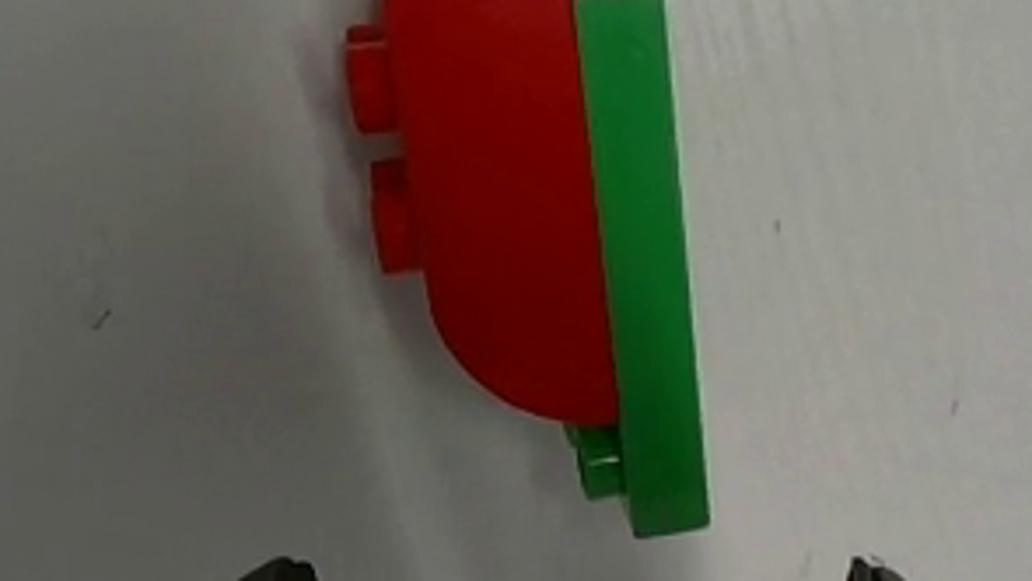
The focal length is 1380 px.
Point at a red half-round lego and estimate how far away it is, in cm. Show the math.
Pixel: (467, 68)
Opposite edges: (403, 146), (587, 123)
Size in the image = √((587 − 403)² + (146 − 123)²) = 185 px
Actual size ≈ 1.9 cm
Distance = focal length × actual size / size in the image = 1380 × 1.9 / 185 = 14.2 cm
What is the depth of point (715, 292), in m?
0.188
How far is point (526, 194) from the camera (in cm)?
14.5
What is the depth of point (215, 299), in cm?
17.5
